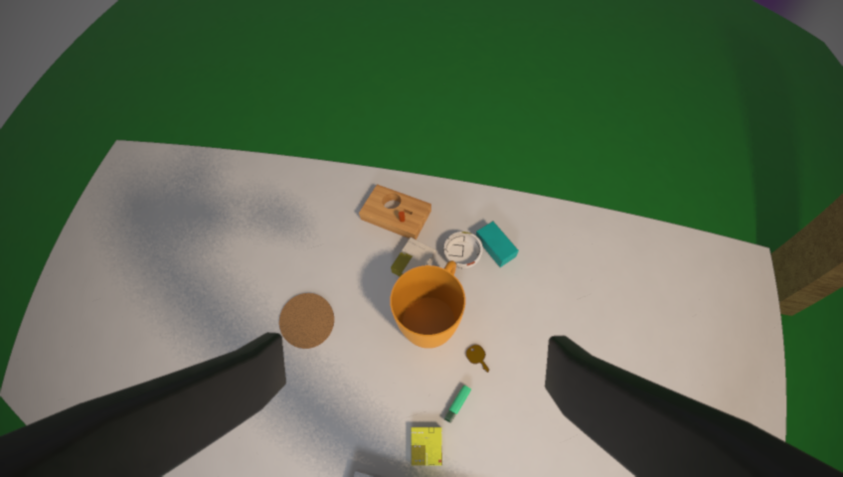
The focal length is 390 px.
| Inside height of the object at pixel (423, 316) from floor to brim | 9.4cm |
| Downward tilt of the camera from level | 61° |
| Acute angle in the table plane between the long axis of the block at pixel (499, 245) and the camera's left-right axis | 57° |
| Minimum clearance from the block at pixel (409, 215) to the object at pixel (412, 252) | 0.7cm |
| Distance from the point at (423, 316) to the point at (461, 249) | 12.2cm |
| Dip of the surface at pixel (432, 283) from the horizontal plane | 86° |
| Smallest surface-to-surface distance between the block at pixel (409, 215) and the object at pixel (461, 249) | 4.8cm |
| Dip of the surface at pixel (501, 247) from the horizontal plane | 0° |
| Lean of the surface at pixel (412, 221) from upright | 90° |
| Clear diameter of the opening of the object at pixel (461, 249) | 5.3cm |
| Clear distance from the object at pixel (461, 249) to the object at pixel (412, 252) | 1.2cm |
